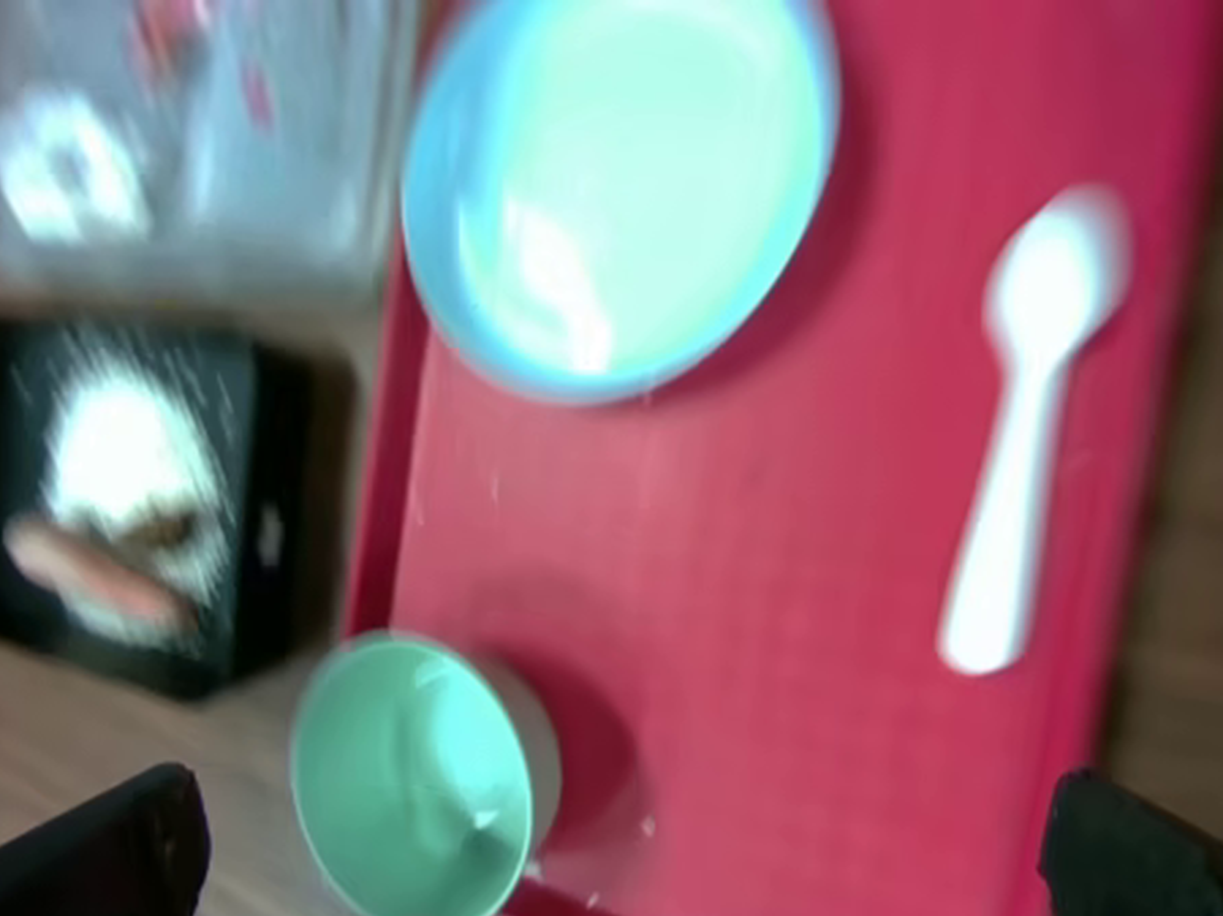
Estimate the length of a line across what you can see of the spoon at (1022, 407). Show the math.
Actual size ~ 16.8 cm
Endpoints: (951, 667), (1084, 185)
Size in the image = sqrt((1084 - 951)**2 + (667 - 185)**2) = 500 px
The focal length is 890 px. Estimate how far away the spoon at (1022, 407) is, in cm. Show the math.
Distance from the camera = focal length * actual size / size in the image = 890 * 16.8 / 500 = 29.9 cm
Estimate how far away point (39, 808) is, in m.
0.53
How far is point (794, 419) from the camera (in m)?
0.33
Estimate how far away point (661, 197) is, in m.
0.35
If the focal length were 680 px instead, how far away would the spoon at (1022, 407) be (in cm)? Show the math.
Distance from the camera = focal length * actual size / size in the image = 680 * 16.8 / 500 = 22.8 cm
